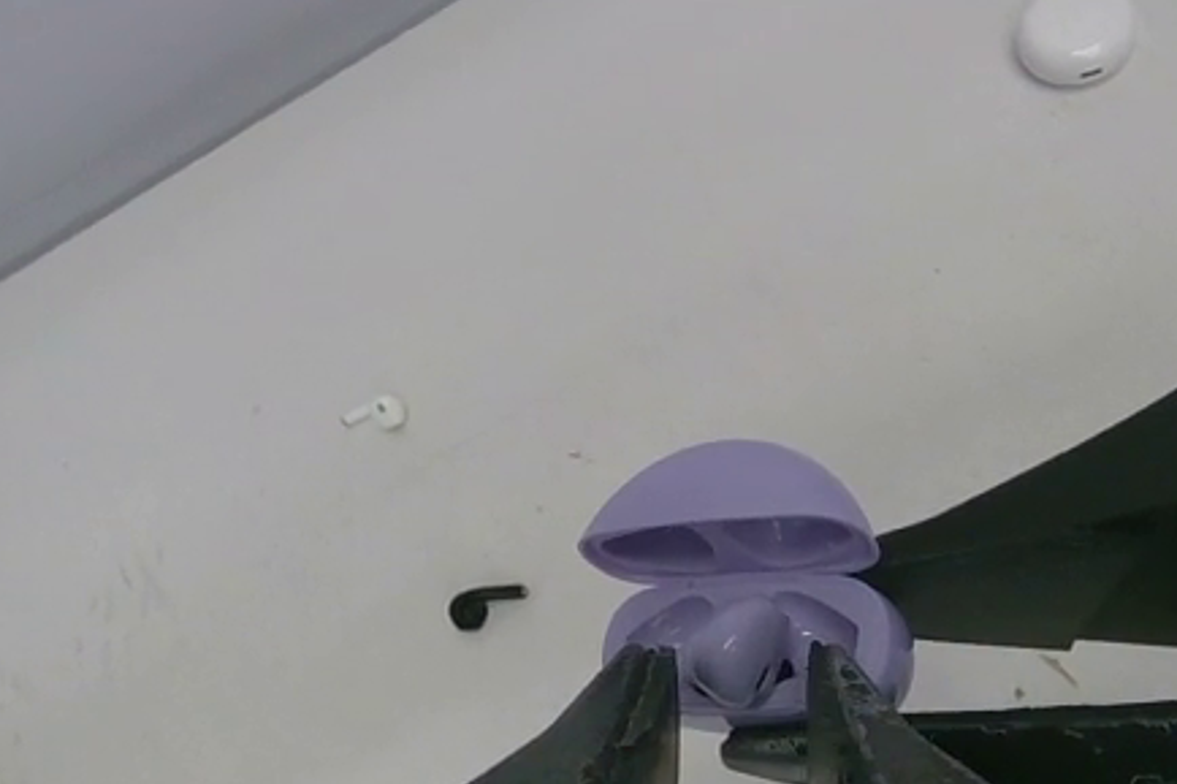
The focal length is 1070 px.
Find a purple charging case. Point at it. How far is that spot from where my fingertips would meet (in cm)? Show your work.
Where the fingertips would meet: at (739, 669), depth ≈ 14.9 cm
Purple charging case: at (747, 541), depth ≈ 15.7 cm
Ahead = object depth - fingertip depth = 15.7 - 14.9 = 0.8 cm
Right of the fingertips ≈ 0.1 cm
Down from the fingertips ≈ -1.8 cm
Total distance = √(ahead² + right² + down²) = √(0.8² + 0.1² + (-1.8)²) = 2.0 cm
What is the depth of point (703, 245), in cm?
47.7
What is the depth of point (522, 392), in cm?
47.7
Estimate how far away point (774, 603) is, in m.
0.160
